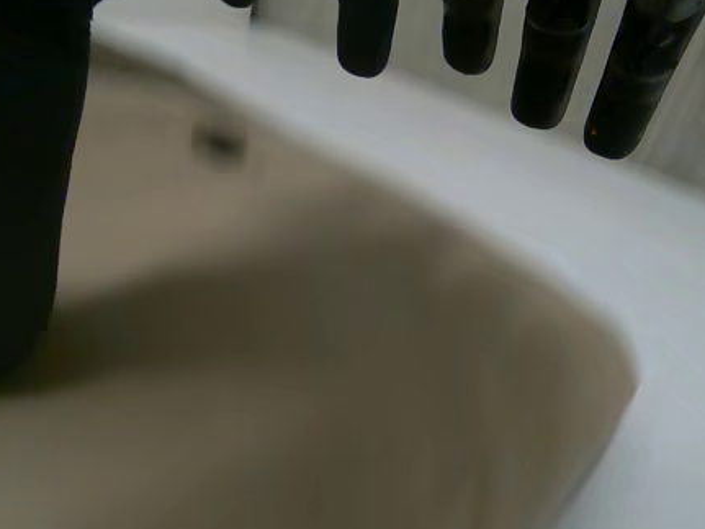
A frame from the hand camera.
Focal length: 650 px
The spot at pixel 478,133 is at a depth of 72 centimeters.
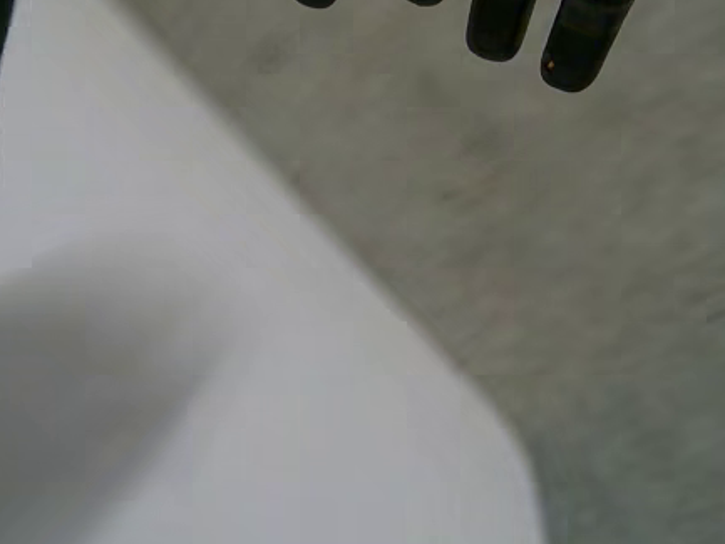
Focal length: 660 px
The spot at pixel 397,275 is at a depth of 64 centimeters.
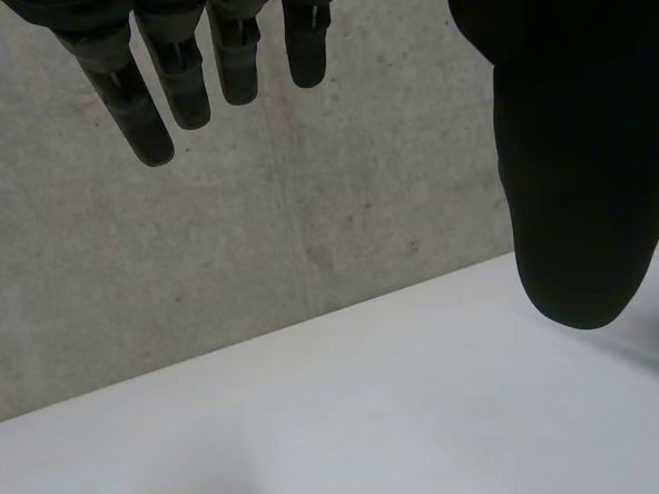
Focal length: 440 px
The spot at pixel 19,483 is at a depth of 48 centimeters.
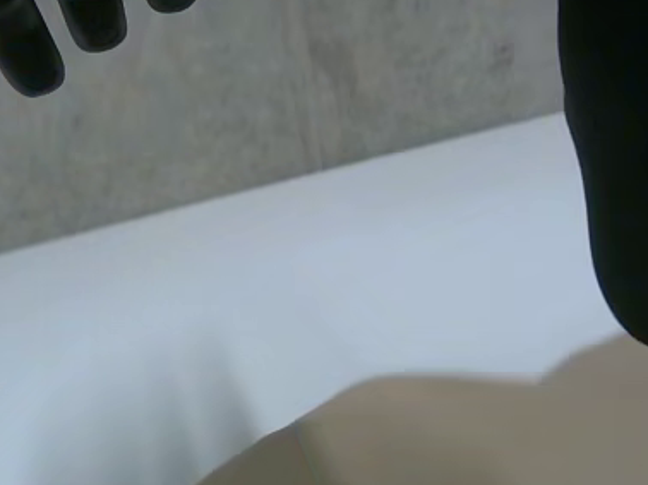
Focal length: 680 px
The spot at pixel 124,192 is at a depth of 61 centimeters.
